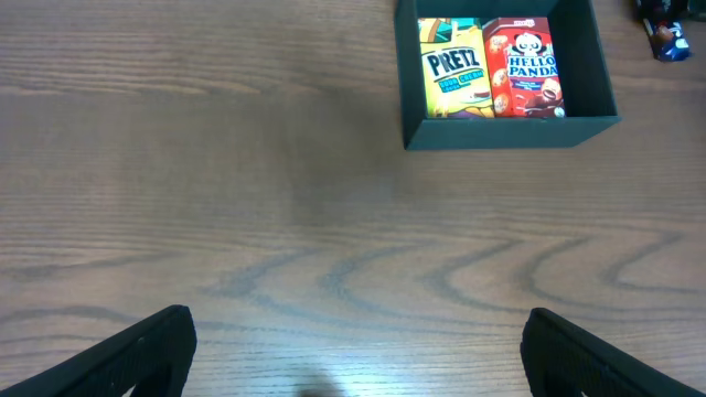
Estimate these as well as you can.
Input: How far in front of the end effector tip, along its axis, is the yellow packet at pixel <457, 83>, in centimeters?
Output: 33.4 cm
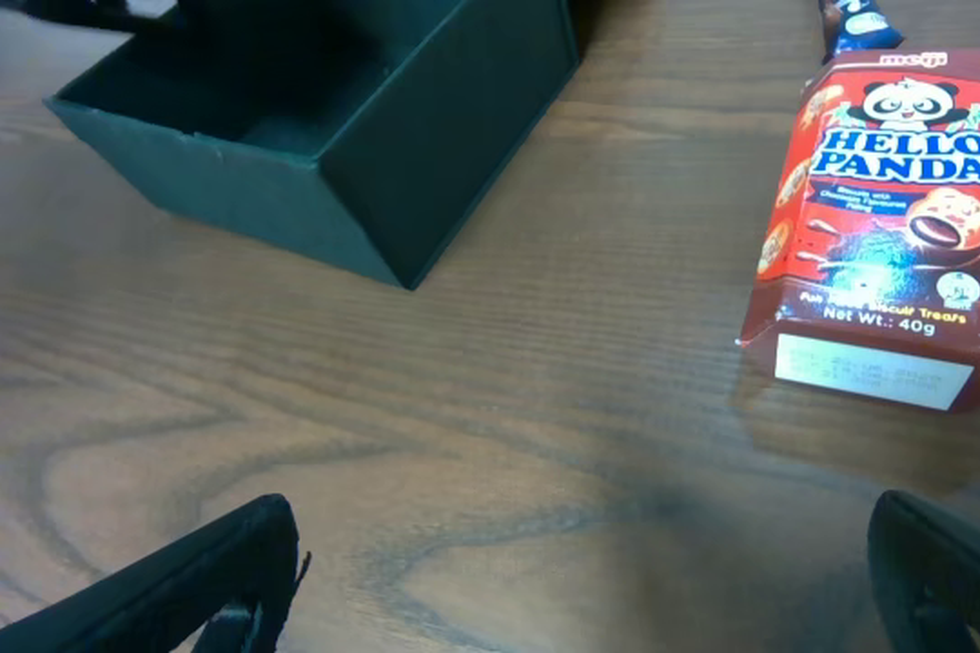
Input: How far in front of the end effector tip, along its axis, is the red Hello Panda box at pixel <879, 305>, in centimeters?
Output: 8.9 cm
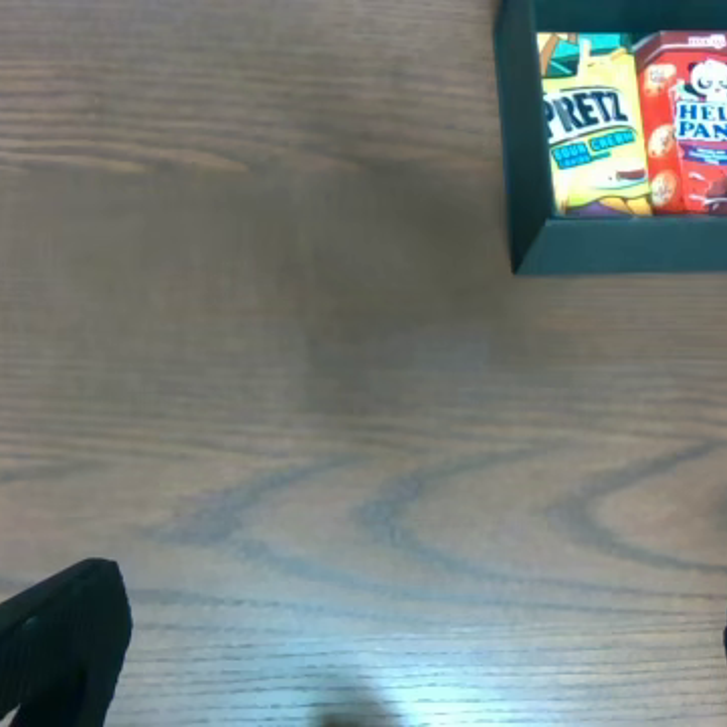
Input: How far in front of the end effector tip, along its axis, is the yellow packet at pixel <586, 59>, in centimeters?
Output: 37.9 cm
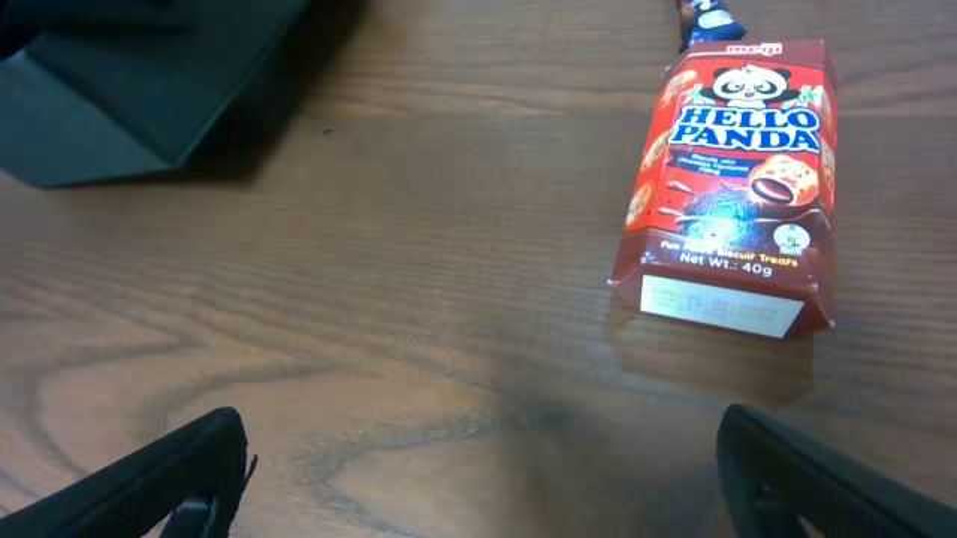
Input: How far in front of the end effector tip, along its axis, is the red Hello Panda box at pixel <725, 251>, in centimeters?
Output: 8.9 cm
